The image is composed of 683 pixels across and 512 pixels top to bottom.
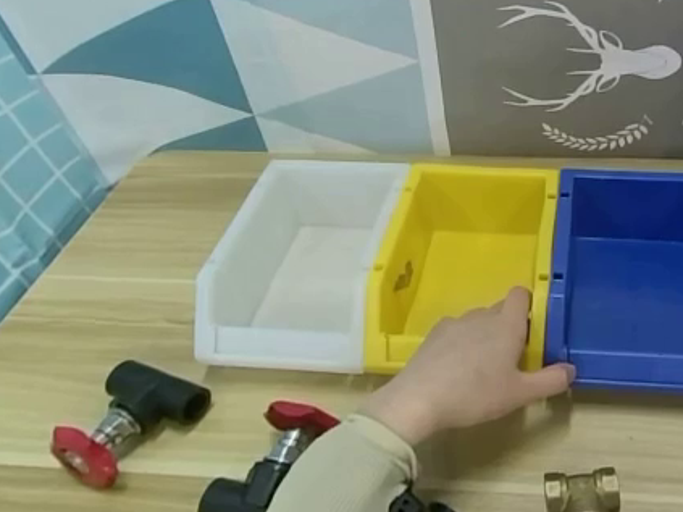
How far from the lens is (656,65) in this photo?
0.574 m

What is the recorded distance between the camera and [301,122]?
0.744m

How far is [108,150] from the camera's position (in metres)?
0.804

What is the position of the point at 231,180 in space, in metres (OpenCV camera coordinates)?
(-0.106, -0.085, 0.788)

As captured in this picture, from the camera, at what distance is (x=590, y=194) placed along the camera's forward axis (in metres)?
0.573

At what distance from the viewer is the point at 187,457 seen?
0.552m

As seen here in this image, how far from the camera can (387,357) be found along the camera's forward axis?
0.529m

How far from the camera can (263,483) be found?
0.490 metres

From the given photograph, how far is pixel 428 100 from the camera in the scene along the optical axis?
0.682 metres

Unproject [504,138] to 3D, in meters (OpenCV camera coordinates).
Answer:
(0.151, -0.122, 0.696)

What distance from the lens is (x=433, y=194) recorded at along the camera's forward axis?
0.616m

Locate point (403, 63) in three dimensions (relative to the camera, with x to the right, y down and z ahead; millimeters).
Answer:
(51, -187, 650)
